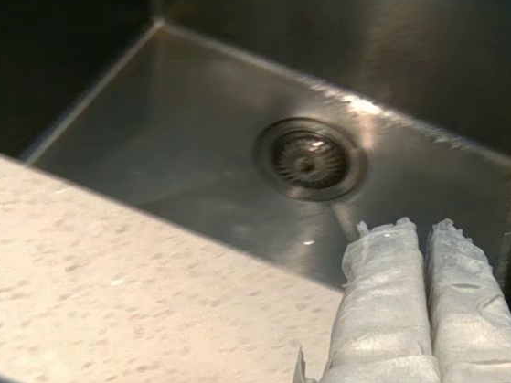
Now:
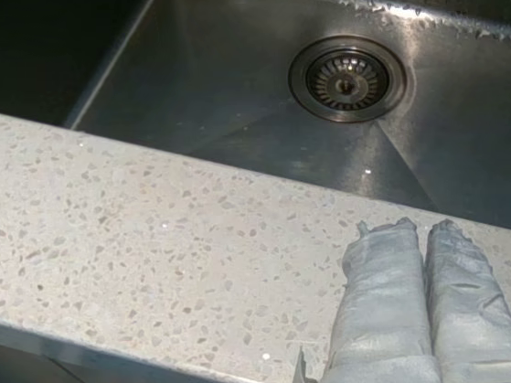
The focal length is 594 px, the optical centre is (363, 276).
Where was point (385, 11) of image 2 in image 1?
[352, 103]
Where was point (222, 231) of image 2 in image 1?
[186, 298]
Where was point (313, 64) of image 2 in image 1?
[279, 139]
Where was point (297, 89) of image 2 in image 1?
[260, 160]
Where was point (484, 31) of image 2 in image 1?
[439, 138]
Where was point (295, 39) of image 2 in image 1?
[266, 113]
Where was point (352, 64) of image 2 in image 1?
[315, 146]
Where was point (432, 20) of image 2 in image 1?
[394, 120]
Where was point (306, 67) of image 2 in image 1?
[272, 141]
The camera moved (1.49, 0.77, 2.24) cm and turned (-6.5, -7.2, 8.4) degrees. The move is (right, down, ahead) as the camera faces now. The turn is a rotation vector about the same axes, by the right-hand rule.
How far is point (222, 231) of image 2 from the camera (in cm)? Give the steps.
Same point in image 1: (186, 298)
Lens distortion: small
With the camera's turn undone = (186, 298) rotated by (6.5, 7.2, -8.4) degrees = (265, 251)
Parallax in x = 265 - 222 = 43 px
Pixels from centre = 265 - 363 = -98 px
Depth = (focal length * move right - pixels from centre * move ahead) / parallax = (594 * 1.49 - (-98) * 2.24) / 43 = (885.06 - (-219.52)) / 43 = 1104.58 / 43 = 25.7 cm
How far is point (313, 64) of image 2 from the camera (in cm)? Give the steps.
Same point in image 1: (279, 139)
Lens distortion: small
With the camera's turn undone = (279, 139) rotated by (6.5, 7.2, -8.4) degrees = (328, 77)
Parallax in x = 328 - 313 = 15 px
Pixels from centre = 328 - 363 = -35 px
Depth = (focal length * move right - pixels from centre * move ahead) / parallax = (594 * 1.49 - (-35) * 2.24) / 15 = (885.06 - (-78.4)) / 15 = 963.46 / 15 = 64.2 cm
